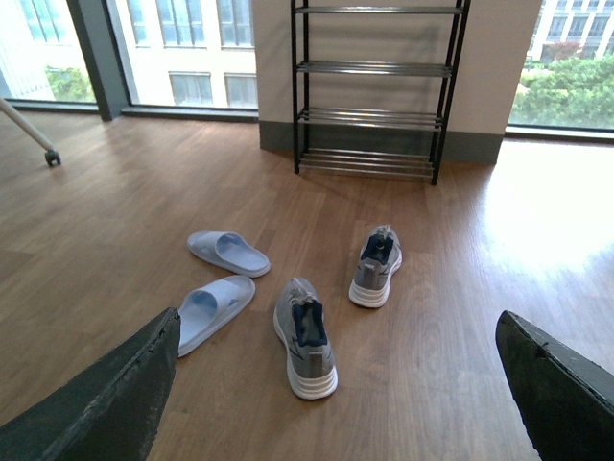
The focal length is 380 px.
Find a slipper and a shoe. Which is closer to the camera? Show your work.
Slipper: at (209, 306), depth ≈ 77.3 cm
Shoe: at (297, 317), depth ≈ 66.6 cm
Comparison: 66.6 < 77.3
Answer: shoe
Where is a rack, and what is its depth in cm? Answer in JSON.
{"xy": [387, 163], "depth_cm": 147.1}
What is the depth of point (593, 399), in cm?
6.9
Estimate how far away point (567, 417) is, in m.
0.075
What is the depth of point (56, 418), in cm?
6.2
